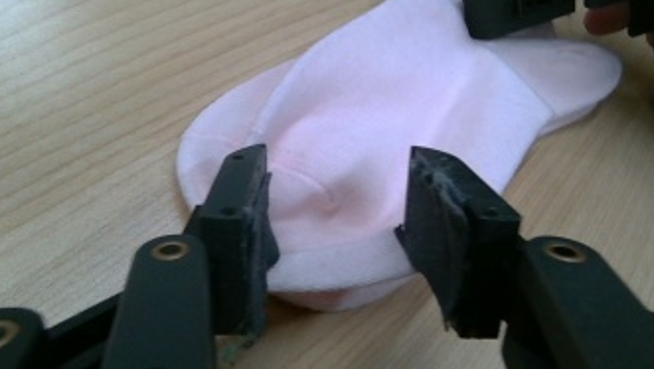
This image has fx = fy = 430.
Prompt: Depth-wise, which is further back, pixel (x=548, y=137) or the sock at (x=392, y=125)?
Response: pixel (x=548, y=137)

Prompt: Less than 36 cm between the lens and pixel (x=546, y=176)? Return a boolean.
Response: True

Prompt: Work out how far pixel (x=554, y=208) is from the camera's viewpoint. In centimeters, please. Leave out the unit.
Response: 15.7

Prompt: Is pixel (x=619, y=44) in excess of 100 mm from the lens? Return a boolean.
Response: True

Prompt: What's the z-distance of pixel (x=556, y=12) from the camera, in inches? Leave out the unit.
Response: 6.9

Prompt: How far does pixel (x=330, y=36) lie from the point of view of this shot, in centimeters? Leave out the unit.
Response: 14.1

